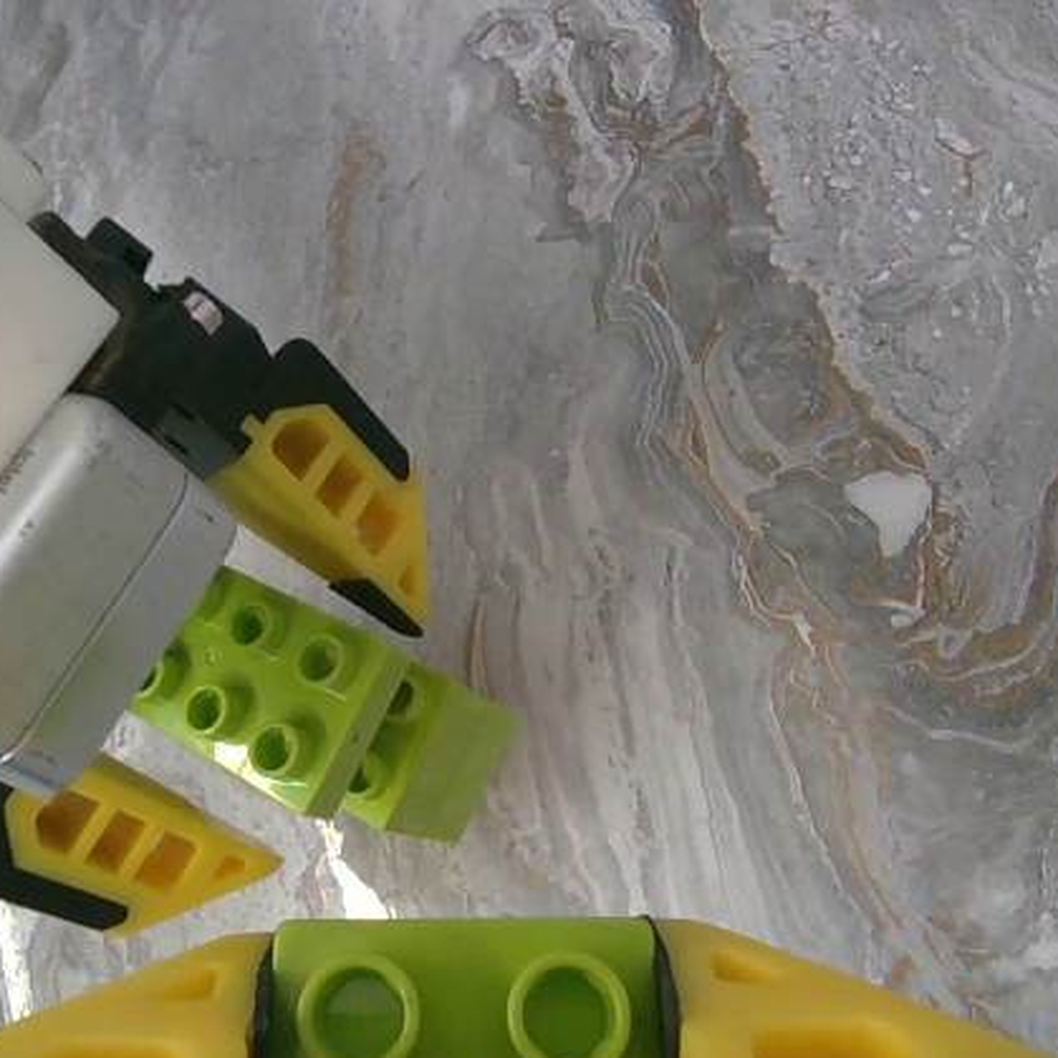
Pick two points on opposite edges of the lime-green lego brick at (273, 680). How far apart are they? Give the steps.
Physical span ~ 3.4 cm
Endpoints: (229, 768), (311, 606)
Span in the image = sqrt((311 - 229)**2 + (768 - 606)**2) = 182 px
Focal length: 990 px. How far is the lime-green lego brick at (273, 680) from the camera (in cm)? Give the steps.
Depth = focal length * physical span / span in the image = 990 * 3.4 / 182 = 18.5 cm
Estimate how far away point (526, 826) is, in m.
0.252
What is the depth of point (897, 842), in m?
0.219
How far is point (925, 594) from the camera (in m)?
0.231
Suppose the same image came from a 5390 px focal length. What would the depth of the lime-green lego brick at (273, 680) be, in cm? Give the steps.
Depth = focal length * physical span / span in the image = 5390 * 3.4 / 182 = 100.7 cm
